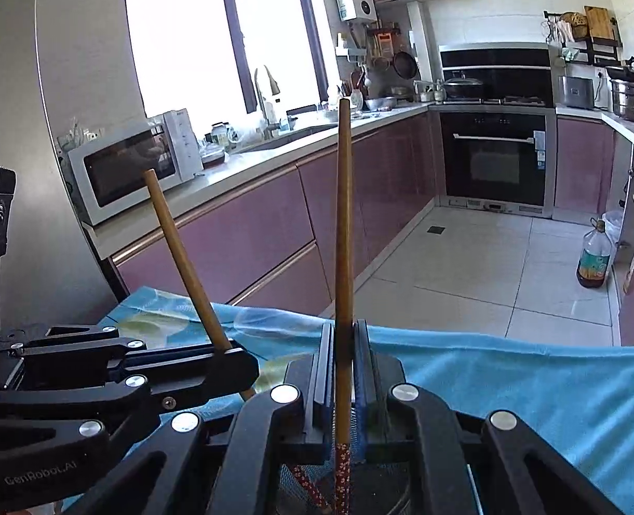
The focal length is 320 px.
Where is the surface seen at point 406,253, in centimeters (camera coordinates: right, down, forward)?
(53.4, -2.3, 184.8)

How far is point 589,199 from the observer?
4.967ft

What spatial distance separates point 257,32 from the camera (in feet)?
5.333

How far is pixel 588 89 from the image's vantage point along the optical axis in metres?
1.235

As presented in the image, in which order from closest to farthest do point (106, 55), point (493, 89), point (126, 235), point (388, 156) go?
1. point (126, 235)
2. point (106, 55)
3. point (388, 156)
4. point (493, 89)

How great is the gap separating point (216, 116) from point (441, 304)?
1512mm

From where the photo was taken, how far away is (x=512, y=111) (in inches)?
63.24

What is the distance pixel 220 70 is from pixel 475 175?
1.813 m

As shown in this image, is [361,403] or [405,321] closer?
[361,403]

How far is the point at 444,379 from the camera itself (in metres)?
0.266

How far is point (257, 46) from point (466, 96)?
1.473m

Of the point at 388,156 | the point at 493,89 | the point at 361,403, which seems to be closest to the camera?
the point at 361,403

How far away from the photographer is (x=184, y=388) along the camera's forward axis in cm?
8.3

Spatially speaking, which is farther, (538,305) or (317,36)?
(317,36)

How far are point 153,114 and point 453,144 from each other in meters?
1.887

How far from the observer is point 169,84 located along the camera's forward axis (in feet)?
4.201

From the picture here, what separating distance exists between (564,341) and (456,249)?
0.892m

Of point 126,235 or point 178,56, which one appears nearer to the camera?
point 126,235

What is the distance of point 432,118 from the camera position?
1989 mm

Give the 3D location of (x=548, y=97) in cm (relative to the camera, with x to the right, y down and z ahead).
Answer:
(164.7, -116.8, 163.6)

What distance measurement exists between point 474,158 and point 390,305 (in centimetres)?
127.9

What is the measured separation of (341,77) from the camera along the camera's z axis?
2.049 meters

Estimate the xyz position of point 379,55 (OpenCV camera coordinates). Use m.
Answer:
(0.486, -1.666, 2.215)
